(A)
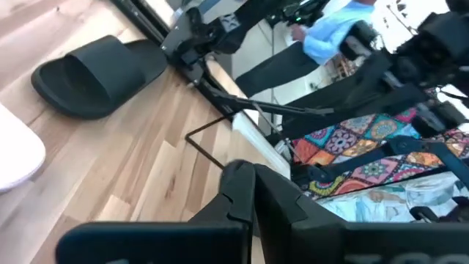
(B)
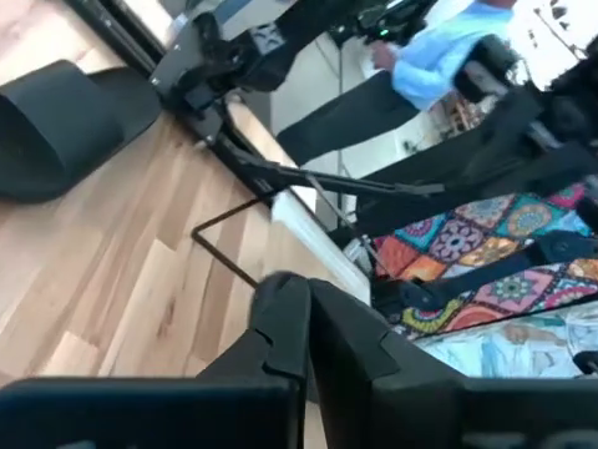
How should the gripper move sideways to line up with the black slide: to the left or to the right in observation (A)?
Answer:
left
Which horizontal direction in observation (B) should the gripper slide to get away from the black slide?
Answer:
right
